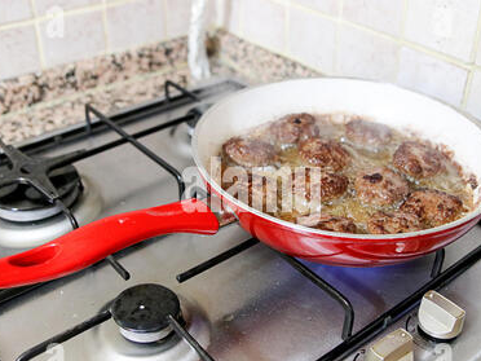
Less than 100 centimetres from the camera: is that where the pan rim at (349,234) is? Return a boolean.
True
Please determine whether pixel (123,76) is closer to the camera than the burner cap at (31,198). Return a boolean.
False
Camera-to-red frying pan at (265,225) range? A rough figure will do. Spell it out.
Sixty-seven centimetres.
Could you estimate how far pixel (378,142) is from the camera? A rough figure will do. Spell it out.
Eighty-three centimetres.
